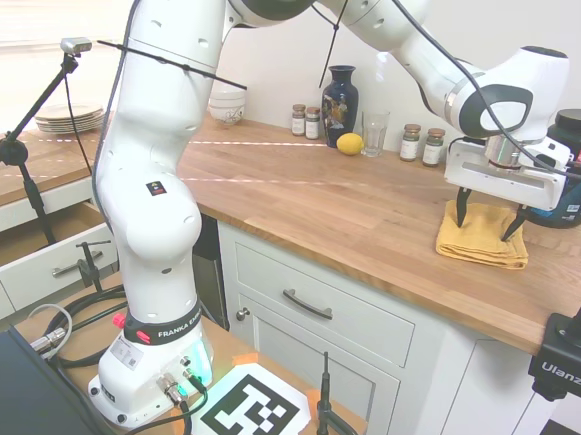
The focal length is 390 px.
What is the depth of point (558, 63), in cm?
58.0
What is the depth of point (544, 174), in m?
0.660
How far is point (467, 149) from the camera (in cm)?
73.5
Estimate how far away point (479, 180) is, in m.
0.746
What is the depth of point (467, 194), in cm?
78.2
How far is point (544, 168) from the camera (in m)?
0.651
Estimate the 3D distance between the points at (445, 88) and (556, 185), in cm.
24.9
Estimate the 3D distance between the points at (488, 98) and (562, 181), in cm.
20.7
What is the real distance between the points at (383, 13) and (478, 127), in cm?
24.0
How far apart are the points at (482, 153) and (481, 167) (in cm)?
2.7
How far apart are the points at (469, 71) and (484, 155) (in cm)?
16.1
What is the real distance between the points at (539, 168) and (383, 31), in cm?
36.6
